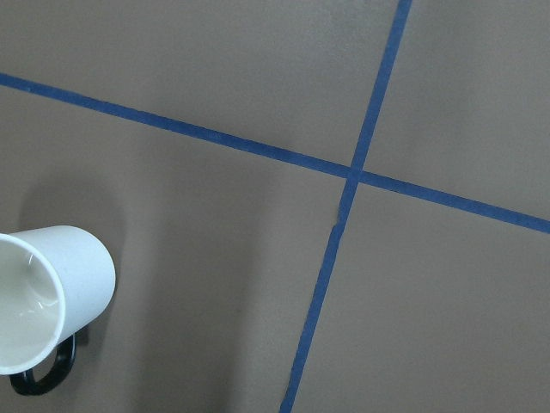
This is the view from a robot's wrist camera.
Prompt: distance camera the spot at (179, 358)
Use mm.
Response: 351 mm.

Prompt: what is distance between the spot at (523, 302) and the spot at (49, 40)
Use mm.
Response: 456 mm.

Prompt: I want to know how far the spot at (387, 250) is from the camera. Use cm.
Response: 33.1 cm.

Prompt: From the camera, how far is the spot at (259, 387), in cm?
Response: 34.7 cm.

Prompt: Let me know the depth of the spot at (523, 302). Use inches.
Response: 12.9 in.

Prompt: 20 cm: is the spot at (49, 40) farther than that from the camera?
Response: Yes.

